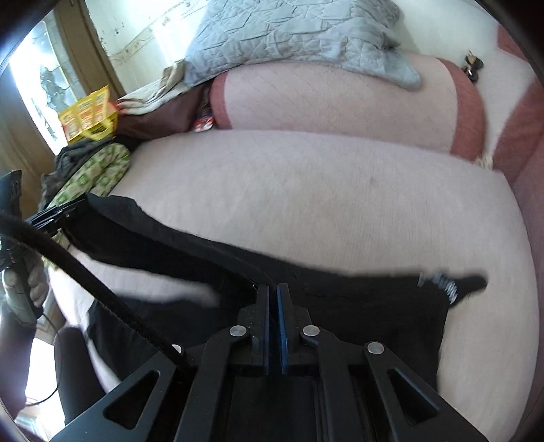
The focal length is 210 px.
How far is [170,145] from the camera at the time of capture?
0.621 meters

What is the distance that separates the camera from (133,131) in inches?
25.17

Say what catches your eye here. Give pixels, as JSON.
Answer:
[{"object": "pants", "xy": [357, 306]}]

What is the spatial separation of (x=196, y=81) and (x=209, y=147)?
0.268 meters

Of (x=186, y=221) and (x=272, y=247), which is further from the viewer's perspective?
(x=186, y=221)

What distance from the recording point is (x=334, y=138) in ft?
1.495

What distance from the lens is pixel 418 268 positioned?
236 millimetres

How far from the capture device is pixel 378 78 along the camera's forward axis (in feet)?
1.051

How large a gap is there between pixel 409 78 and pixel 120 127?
979 millimetres

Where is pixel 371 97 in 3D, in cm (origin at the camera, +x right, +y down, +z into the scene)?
(23.2, -30.9, 36.6)

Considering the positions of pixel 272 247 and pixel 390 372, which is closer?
pixel 390 372

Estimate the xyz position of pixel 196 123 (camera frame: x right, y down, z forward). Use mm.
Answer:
(-252, -374, 618)

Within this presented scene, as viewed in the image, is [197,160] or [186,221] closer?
[186,221]

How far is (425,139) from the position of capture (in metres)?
0.370

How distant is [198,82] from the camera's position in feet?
1.745

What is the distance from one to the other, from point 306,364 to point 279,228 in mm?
266

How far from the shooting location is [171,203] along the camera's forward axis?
416 mm

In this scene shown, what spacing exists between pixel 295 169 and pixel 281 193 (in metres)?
0.071
